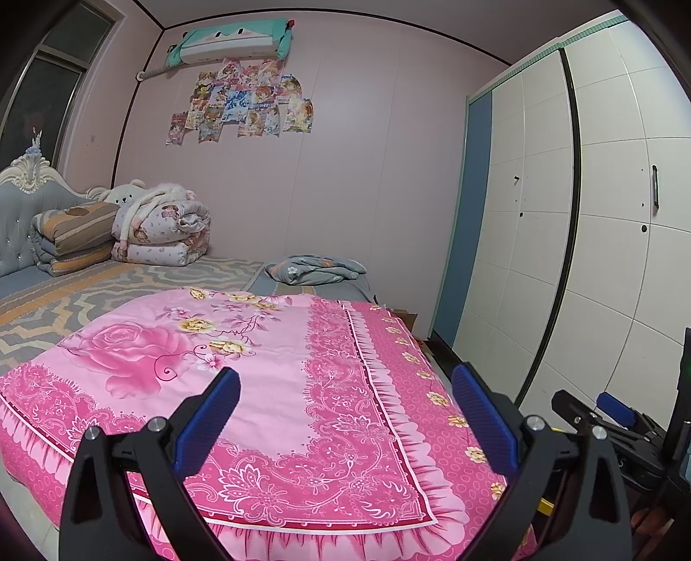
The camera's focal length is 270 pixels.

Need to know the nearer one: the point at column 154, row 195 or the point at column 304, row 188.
The point at column 154, row 195.

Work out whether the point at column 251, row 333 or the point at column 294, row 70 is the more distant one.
The point at column 294, row 70.

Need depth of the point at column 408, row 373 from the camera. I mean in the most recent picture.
56 cm.

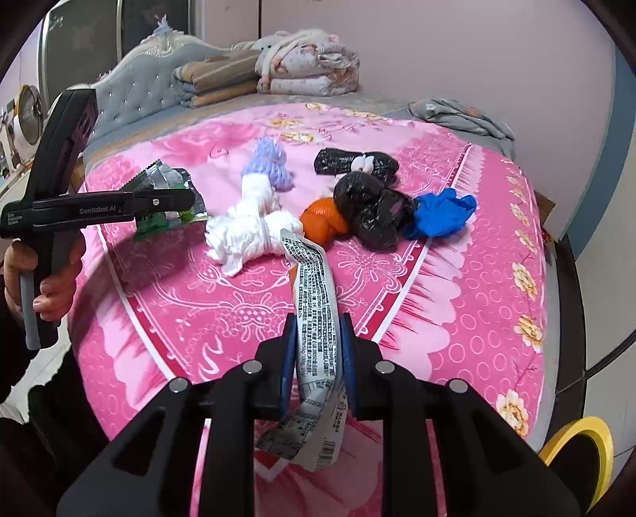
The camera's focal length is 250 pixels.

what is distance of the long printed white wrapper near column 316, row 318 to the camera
11 cm.

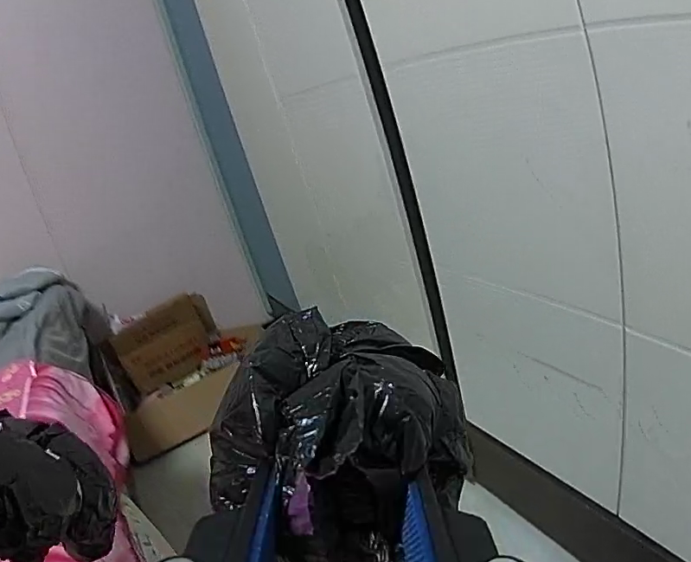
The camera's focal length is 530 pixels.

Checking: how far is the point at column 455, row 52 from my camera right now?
59 cm.

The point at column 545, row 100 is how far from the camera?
50 cm.

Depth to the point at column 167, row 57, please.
164 cm.

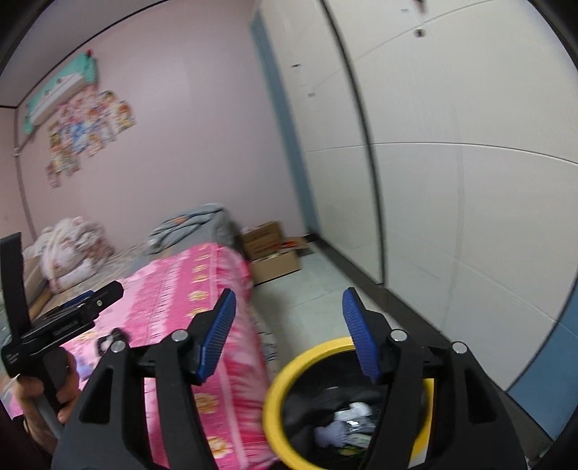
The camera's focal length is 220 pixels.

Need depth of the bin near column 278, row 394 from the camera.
29 cm.

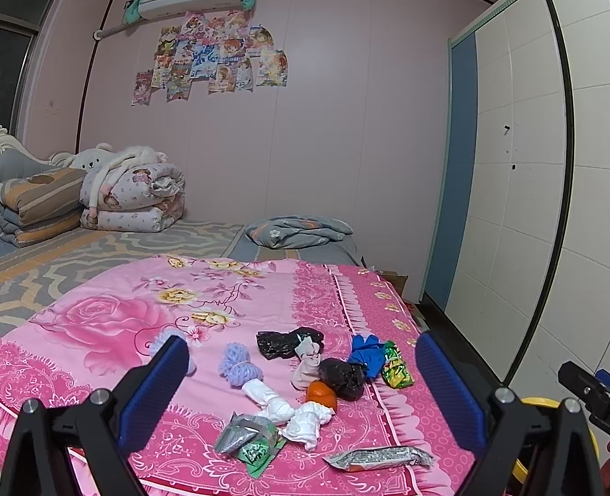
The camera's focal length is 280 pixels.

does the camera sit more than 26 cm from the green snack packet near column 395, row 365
Yes.

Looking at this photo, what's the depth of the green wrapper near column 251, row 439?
25 cm.

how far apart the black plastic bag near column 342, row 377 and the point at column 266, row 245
107 cm.

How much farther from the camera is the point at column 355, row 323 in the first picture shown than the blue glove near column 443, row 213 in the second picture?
59 cm.

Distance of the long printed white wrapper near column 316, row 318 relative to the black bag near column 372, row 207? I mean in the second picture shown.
12 cm.

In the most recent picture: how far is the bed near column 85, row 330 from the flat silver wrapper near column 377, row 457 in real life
54 cm.

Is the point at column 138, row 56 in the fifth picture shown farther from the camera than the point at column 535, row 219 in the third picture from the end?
Yes.

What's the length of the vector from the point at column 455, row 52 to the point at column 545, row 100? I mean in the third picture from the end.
14 cm.

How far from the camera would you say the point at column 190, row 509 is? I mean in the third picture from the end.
123 cm.

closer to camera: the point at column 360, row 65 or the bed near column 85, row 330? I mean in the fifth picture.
The bed near column 85, row 330.

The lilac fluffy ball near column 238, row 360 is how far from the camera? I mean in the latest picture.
40 cm.

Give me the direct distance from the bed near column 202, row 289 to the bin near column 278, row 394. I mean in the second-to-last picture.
38 cm.

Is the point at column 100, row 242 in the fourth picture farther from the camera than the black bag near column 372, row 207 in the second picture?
Yes.

